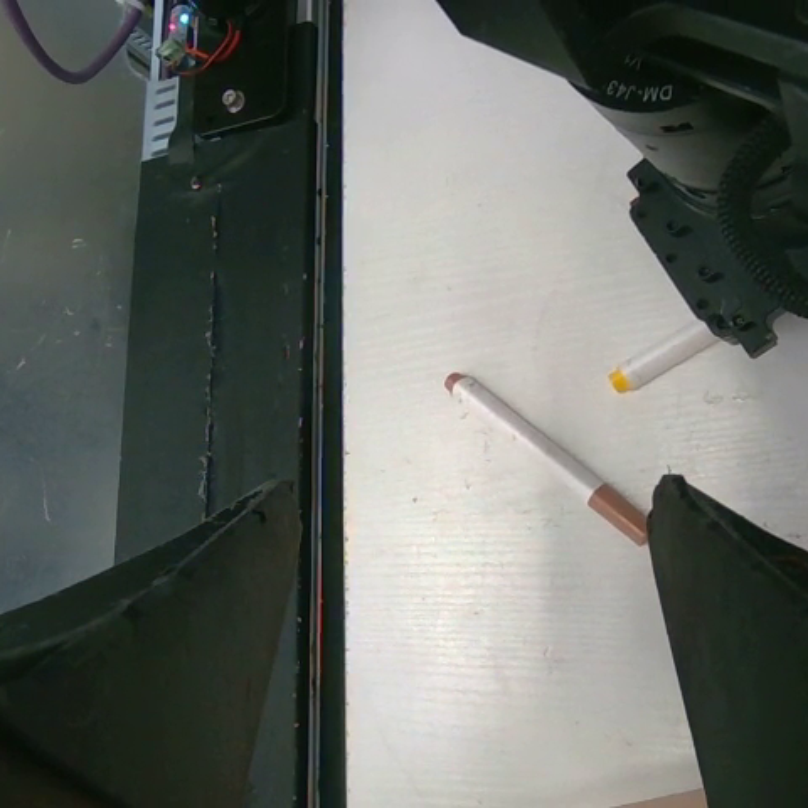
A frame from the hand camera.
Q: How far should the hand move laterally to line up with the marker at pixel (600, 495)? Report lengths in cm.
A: 5.7 centimetres right.
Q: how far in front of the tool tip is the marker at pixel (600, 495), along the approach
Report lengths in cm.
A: 10.1 centimetres.
